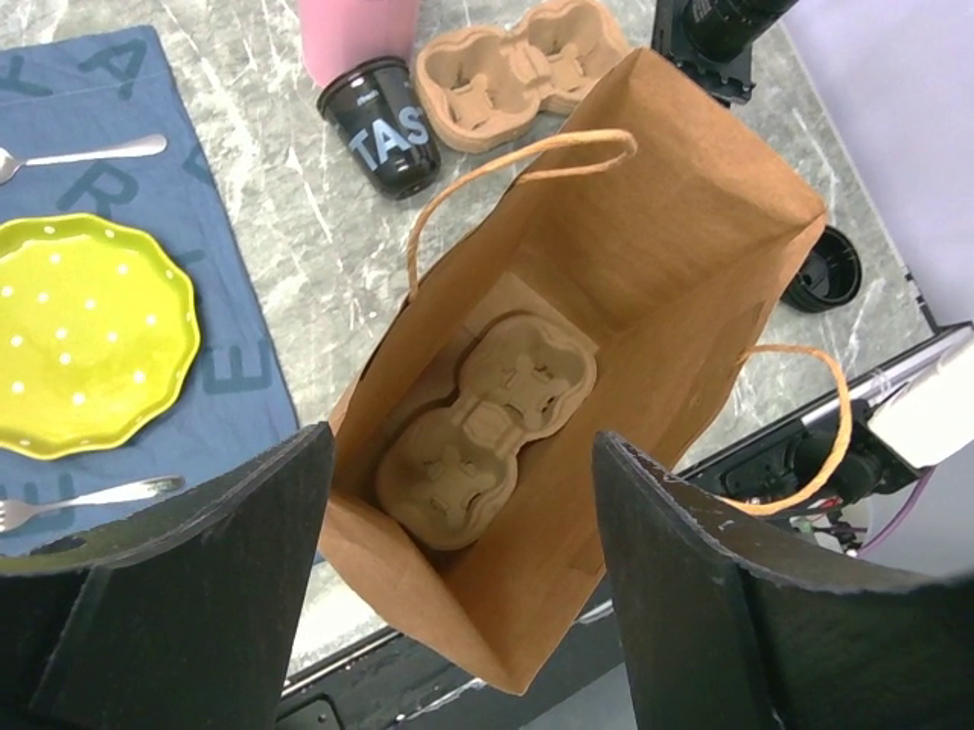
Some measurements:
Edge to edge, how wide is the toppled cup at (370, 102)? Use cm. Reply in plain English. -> From the image, the width of the toppled cup at (370, 102) is estimated at 7.1 cm.
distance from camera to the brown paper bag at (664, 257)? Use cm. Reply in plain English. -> The brown paper bag at (664, 257) has a depth from the camera of 39.3 cm.
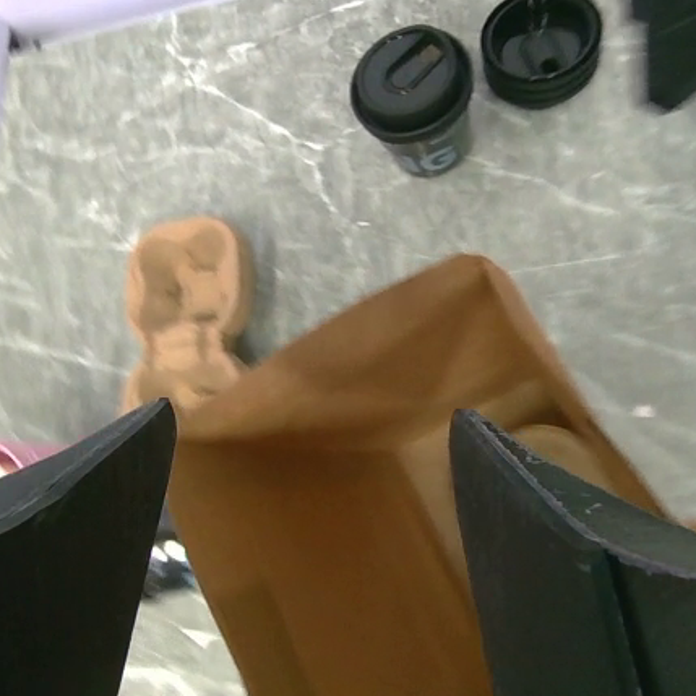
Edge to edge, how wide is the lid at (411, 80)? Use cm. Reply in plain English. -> From the image, the width of the lid at (411, 80) is estimated at 8.3 cm.
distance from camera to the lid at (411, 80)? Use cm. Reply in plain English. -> The lid at (411, 80) has a depth from the camera of 43.8 cm.
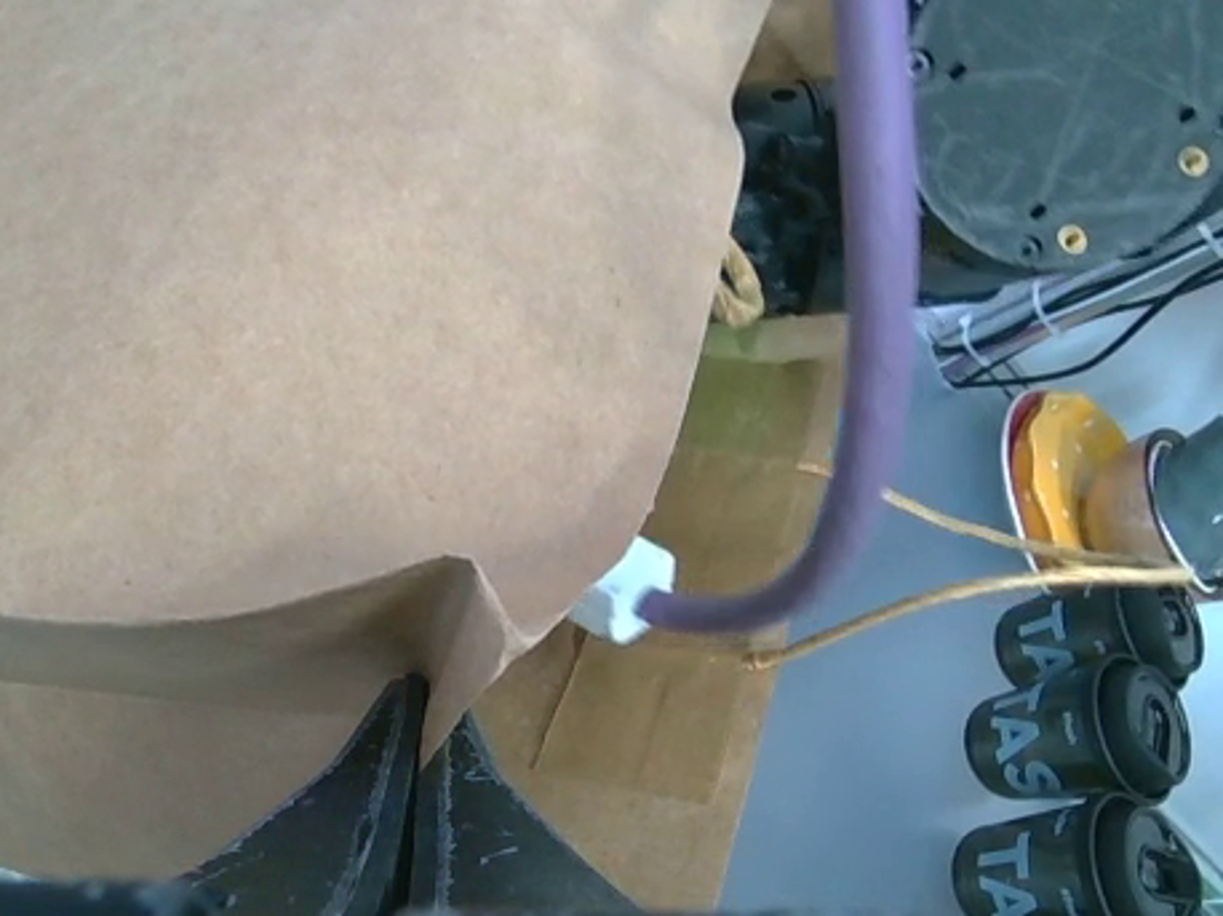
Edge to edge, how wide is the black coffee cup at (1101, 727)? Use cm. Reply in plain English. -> From the image, the width of the black coffee cup at (1101, 727) is estimated at 7.4 cm.
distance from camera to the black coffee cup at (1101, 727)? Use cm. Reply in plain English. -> The black coffee cup at (1101, 727) has a depth from the camera of 59.0 cm.
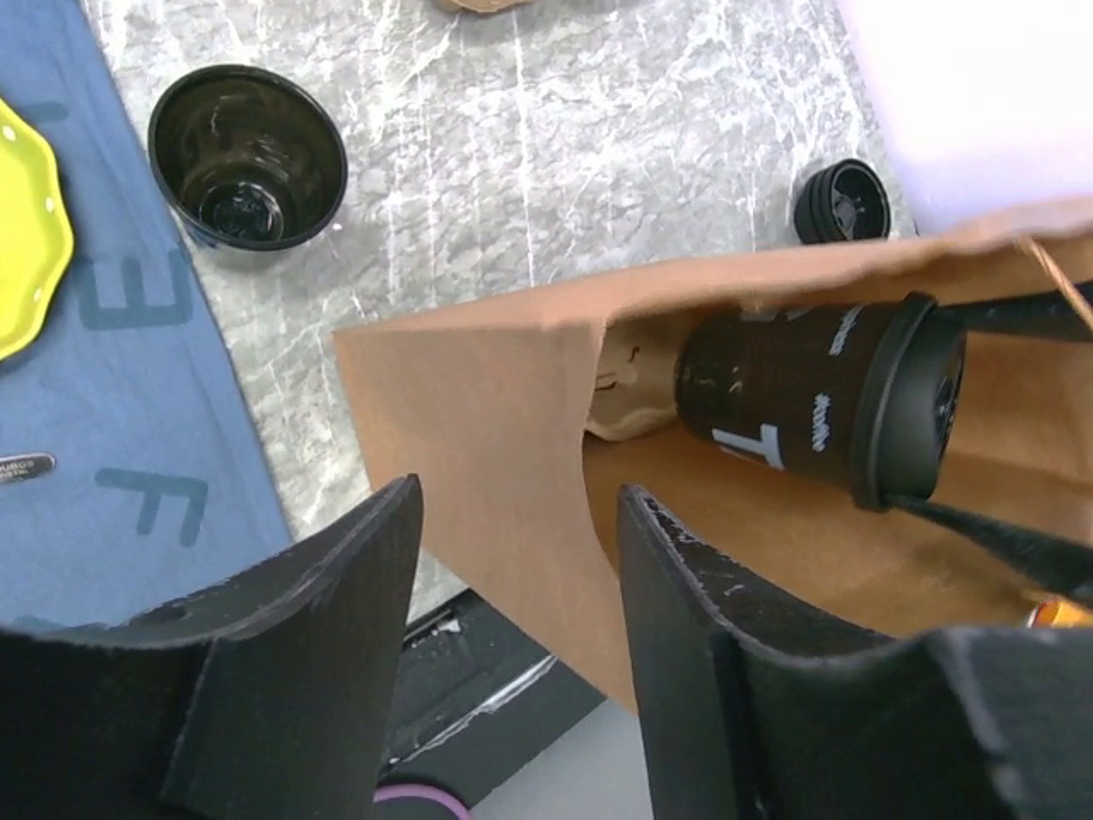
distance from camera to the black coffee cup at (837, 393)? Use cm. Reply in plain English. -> The black coffee cup at (837, 393) has a depth from the camera of 24.7 cm.
